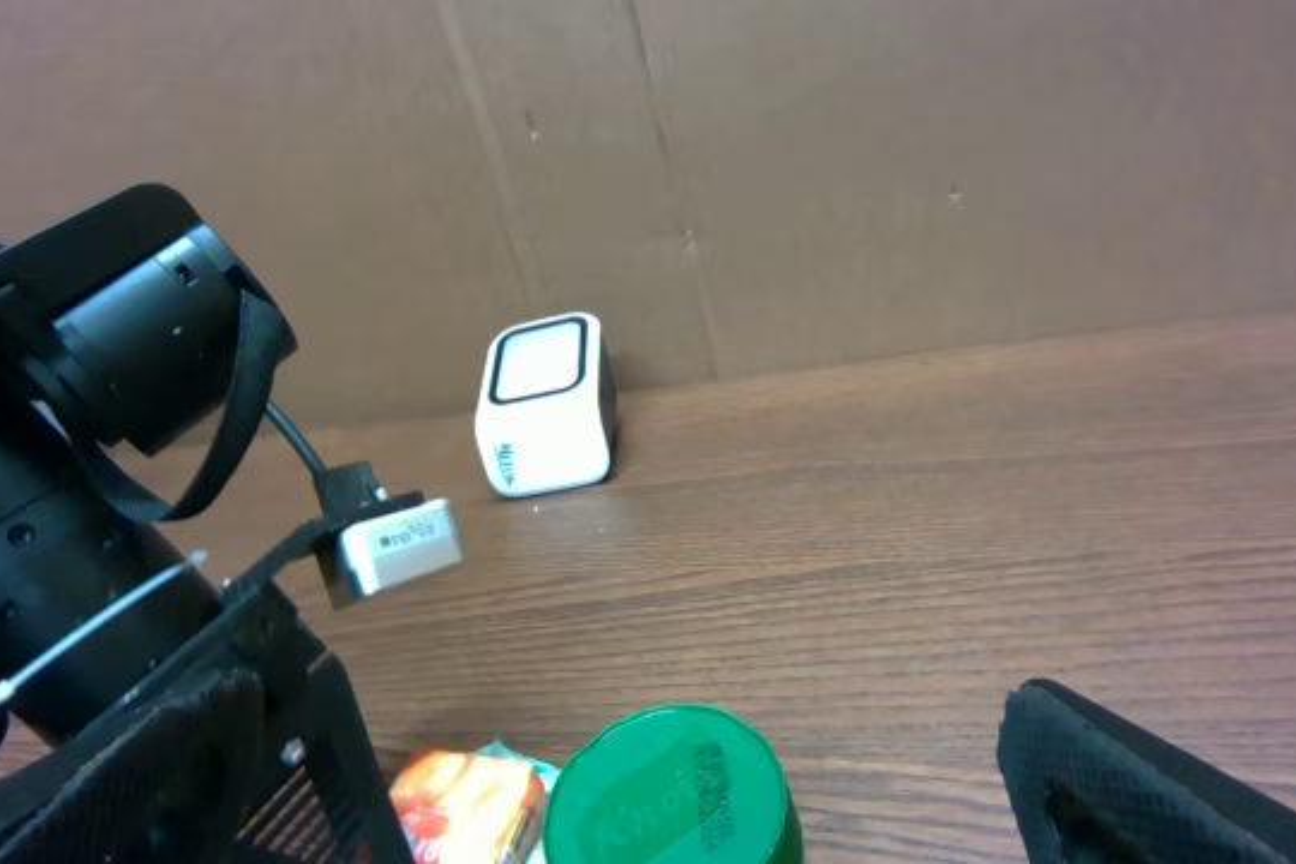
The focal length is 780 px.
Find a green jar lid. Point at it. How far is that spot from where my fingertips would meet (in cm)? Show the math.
Where the fingertips would meet: at (632, 715), depth ≈ 9.5 cm
Green jar lid: at (670, 795), depth ≈ 20.3 cm
Ahead = object depth − fingertip depth = 20.3 − 9.5 = 10.8 cm
Right of the fingertips ≈ 1.0 cm
Down from the fingertips ≈ 6.1 cm
Total distance = √(ahead² + right² + down²) = √(10.8² + 1.0² + 6.1²) = 12.4 cm
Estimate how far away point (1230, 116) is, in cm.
46.9
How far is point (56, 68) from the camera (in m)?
0.690
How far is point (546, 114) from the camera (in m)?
0.587
